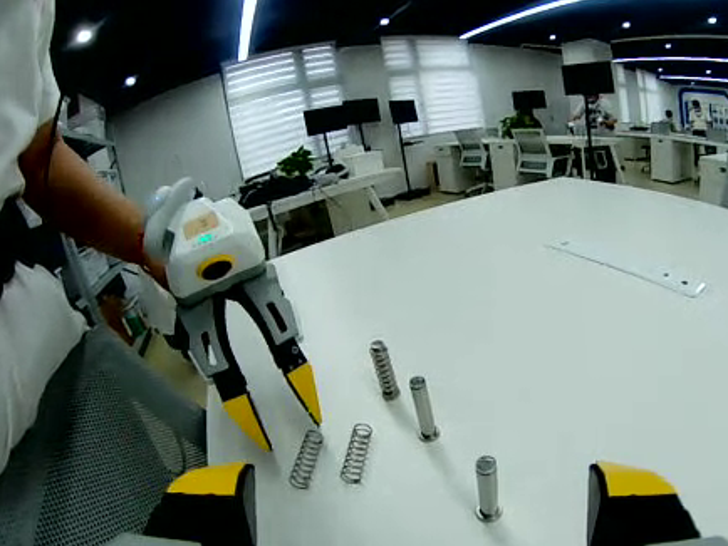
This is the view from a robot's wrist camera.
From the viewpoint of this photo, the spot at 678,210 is 60.6 cm away.
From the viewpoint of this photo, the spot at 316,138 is 459.2 cm away.
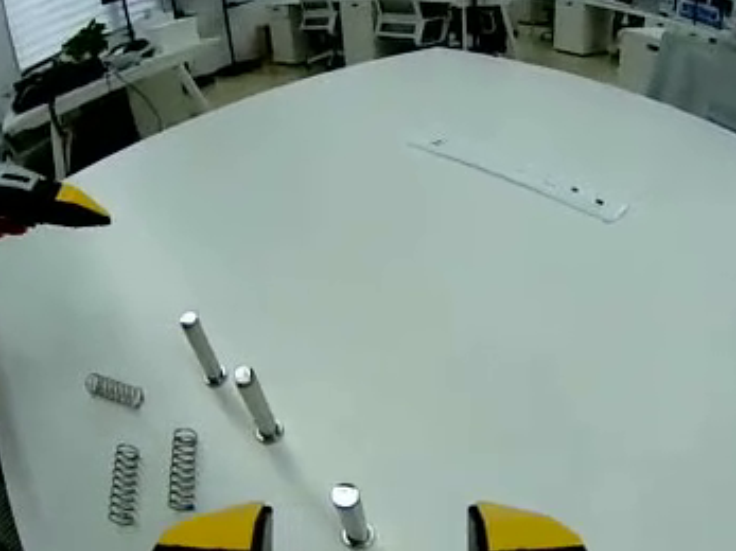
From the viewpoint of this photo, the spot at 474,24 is 337.3 cm away.
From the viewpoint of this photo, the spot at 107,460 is 24.5 cm away.
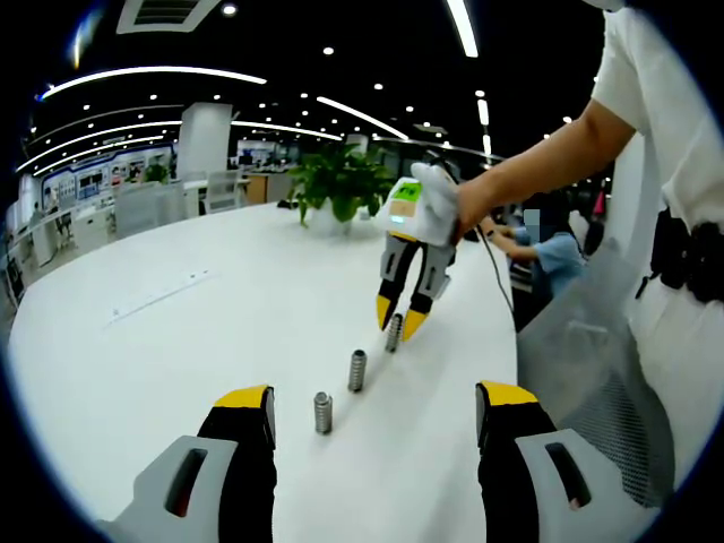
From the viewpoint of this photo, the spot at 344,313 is 38.9 cm away.
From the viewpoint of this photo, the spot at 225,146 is 424.9 cm away.
